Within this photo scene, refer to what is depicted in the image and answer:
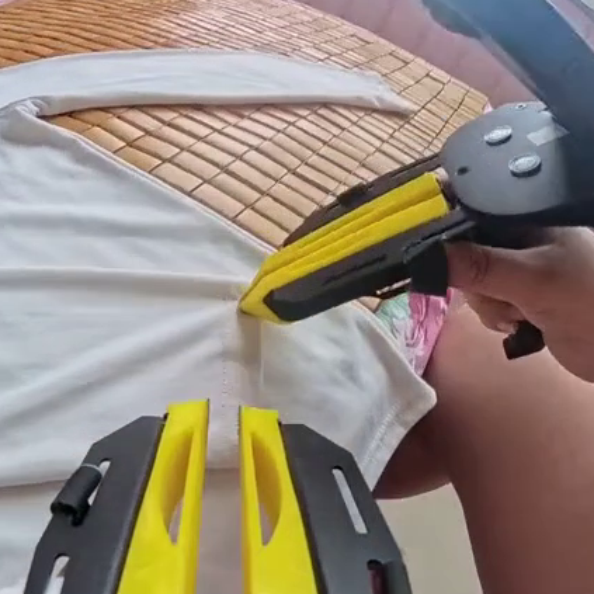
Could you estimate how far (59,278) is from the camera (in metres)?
0.225

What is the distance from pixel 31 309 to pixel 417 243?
213 mm

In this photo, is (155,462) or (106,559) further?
(155,462)

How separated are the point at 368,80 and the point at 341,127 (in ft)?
0.648

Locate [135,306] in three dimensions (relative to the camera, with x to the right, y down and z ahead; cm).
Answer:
(-9.8, 0.3, 23.2)

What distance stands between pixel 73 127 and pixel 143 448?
357mm

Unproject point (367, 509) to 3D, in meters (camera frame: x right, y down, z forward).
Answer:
(0.017, 0.046, 0.080)

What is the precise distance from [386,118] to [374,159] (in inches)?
4.98

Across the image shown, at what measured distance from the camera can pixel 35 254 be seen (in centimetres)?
23.2

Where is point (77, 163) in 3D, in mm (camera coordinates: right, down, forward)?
(-175, -122, 297)

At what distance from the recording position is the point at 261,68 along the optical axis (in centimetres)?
50.5

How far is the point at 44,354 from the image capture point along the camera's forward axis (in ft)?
0.633

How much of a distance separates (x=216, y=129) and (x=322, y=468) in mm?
368

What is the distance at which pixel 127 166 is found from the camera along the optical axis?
305mm

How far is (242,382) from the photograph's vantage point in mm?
224

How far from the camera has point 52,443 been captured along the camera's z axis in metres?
0.165

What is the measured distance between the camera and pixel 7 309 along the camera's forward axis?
201mm

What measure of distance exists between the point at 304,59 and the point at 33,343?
0.570 m

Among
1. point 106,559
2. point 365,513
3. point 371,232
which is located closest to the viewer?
point 106,559

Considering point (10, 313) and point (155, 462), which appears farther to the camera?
point (10, 313)

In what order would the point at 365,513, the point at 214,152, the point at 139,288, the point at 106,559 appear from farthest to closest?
the point at 214,152, the point at 139,288, the point at 365,513, the point at 106,559

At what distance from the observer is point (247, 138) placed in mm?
384

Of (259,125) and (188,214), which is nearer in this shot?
(188,214)
